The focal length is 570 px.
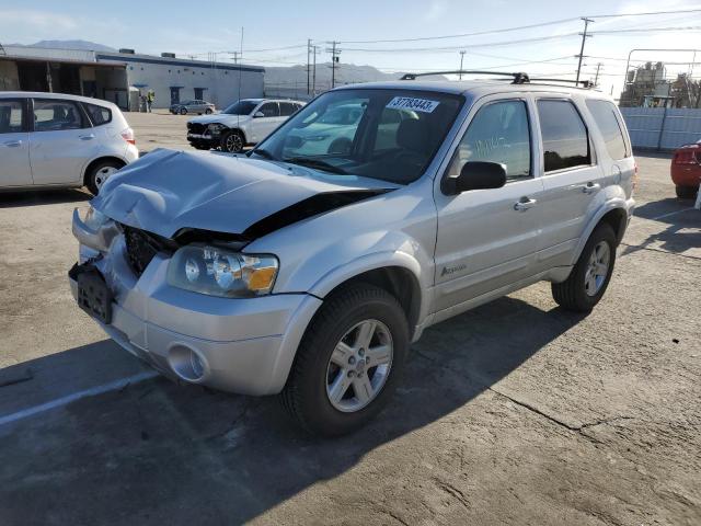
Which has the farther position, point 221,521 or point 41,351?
point 41,351

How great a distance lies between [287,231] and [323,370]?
0.71 meters

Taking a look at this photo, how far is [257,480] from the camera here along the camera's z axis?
9.00 feet

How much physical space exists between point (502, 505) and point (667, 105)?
101 ft

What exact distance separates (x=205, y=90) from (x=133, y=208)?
261ft

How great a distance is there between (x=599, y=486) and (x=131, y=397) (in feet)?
8.62

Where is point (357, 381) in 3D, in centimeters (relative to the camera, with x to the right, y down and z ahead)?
(4, 64, 309)

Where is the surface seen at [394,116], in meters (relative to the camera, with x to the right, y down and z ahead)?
(0.29, -0.96, 3.75)

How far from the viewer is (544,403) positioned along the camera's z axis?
359cm

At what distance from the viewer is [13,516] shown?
2430mm

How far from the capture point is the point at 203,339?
99.7 inches

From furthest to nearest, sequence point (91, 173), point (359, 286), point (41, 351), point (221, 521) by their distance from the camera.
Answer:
point (91, 173), point (41, 351), point (359, 286), point (221, 521)

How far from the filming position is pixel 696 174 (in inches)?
444

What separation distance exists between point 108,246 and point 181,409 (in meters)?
1.03

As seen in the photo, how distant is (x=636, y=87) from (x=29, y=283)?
1569 inches

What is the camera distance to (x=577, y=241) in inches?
182

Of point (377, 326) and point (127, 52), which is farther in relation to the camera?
point (127, 52)

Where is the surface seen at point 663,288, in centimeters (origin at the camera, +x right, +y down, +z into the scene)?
(329, 27, 600)

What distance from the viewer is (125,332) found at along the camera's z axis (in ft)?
9.41

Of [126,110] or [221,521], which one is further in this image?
[126,110]

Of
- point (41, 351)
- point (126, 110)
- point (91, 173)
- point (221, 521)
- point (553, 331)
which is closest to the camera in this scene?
point (221, 521)

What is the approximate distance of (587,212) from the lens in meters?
4.60

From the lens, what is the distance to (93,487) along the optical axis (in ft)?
8.64
